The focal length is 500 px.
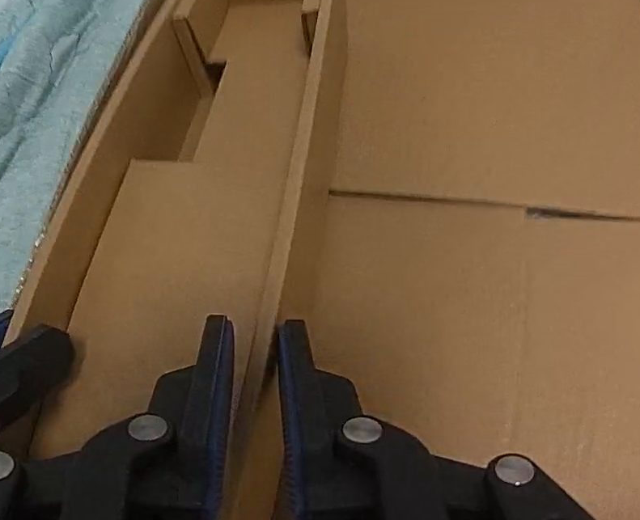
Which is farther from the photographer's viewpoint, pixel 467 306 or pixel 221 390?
pixel 467 306

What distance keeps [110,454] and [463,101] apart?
219mm

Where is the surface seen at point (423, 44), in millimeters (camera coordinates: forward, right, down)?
(250, 59, -115)

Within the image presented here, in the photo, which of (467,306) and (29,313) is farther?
(467,306)

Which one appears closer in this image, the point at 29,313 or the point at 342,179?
the point at 29,313

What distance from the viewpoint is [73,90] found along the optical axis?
310 mm

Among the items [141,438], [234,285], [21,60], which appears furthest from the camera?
[21,60]

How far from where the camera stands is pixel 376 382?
7.43 inches

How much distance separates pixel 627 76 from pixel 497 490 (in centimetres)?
23.4

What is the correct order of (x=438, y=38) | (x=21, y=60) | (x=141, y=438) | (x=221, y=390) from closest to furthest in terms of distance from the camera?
(x=141, y=438) < (x=221, y=390) < (x=438, y=38) < (x=21, y=60)

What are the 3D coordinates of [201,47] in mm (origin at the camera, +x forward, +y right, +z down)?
(230, -59, -107)

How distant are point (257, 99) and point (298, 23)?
0.053 m

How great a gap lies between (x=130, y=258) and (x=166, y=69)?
99 mm

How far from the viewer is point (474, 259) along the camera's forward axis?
0.659 ft

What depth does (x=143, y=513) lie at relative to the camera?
68 millimetres

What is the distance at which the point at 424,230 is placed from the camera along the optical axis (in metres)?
0.211

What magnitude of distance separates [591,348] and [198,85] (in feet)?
0.721

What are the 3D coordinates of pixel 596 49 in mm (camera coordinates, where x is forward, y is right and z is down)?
(223, 155, -106)

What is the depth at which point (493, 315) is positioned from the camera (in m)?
0.191

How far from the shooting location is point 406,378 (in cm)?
18.7

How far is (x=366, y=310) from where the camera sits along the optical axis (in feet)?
0.666

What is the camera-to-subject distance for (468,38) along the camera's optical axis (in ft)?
0.804

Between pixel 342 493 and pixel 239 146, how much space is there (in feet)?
0.509
